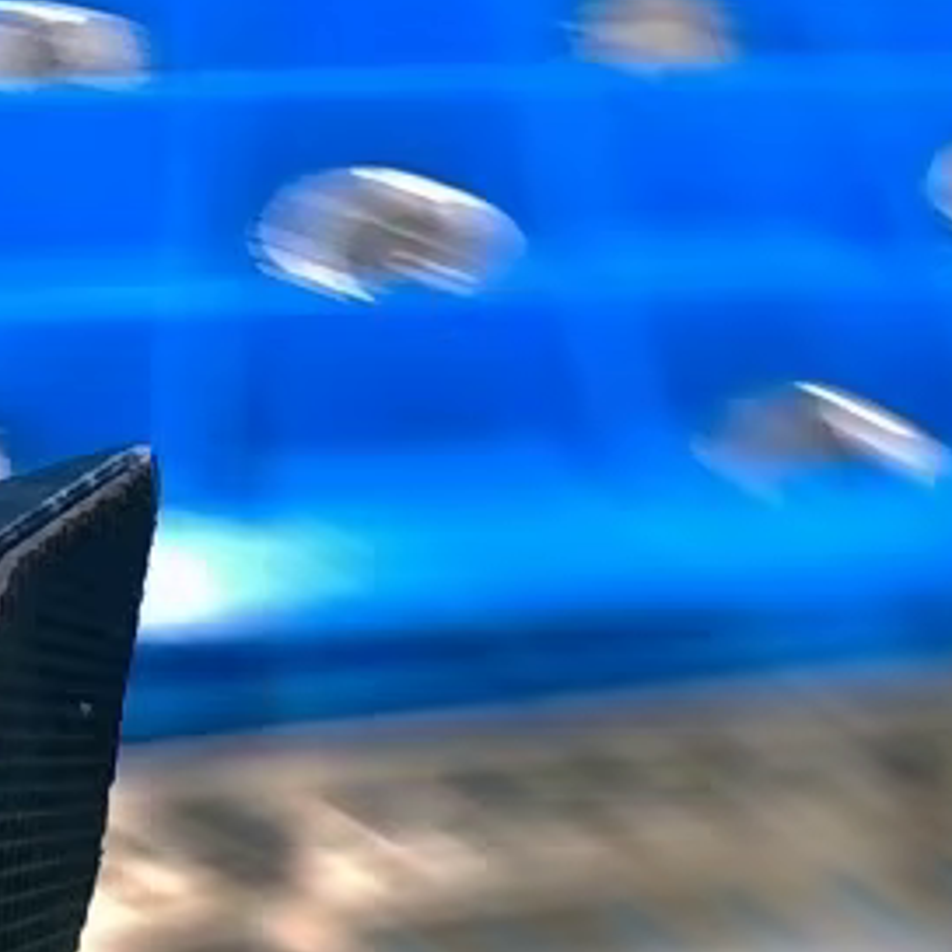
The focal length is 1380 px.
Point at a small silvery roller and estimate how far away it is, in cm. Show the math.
Position in the image: (351, 236)
Edge pixels: (257, 234), (516, 234)
Size in pixels = 516 - 257 = 259 px
True size: about 4.1 cm
Depth = focal length * true size / size in pixels = 1380 * 4.1 / 259 = 21.8 cm
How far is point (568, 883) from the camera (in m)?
0.17
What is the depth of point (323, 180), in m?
0.22
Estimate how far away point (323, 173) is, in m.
0.22
